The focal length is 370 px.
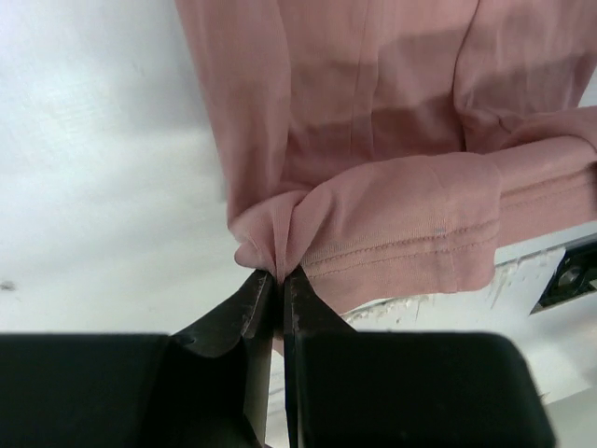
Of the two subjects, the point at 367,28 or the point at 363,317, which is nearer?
the point at 367,28

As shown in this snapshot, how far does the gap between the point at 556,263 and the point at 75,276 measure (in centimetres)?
46.1

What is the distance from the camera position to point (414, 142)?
0.225 m

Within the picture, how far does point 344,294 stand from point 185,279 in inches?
5.34

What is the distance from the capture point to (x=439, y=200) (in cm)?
15.2

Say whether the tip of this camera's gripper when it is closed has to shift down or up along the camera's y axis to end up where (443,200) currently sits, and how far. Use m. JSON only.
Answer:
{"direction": "up", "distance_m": 0.029}

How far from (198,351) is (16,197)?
17.9 centimetres

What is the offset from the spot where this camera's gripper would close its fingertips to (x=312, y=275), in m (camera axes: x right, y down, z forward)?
(0.013, 0.002, 0.002)

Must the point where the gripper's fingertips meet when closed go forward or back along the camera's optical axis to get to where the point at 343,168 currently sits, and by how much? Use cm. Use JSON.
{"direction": "forward", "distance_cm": 6.5}

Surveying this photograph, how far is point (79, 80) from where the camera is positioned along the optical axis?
160mm

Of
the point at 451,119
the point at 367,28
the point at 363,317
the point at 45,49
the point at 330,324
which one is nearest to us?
the point at 330,324

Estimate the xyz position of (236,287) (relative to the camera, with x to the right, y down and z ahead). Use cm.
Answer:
(-4.4, 4.4, 27.5)

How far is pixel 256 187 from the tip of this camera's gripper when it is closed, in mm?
59

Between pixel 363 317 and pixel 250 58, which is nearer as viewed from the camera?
pixel 250 58

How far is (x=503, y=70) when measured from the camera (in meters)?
0.218

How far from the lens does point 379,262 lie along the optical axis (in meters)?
0.160

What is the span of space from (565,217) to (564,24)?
4.53 inches

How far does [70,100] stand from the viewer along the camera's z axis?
16.4 centimetres

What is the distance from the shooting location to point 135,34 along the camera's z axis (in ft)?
0.509

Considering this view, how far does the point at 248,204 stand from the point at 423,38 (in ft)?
0.429

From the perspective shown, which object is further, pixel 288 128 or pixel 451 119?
pixel 451 119

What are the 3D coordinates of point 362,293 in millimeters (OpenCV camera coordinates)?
(30, 29, 165)

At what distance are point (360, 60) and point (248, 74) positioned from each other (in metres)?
0.061

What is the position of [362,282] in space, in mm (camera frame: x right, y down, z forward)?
(30, 23, 162)

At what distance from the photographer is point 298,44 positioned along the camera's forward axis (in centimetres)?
17.4

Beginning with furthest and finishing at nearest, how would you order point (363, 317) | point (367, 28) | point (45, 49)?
point (363, 317) > point (367, 28) > point (45, 49)

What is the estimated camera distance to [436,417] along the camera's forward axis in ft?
0.097
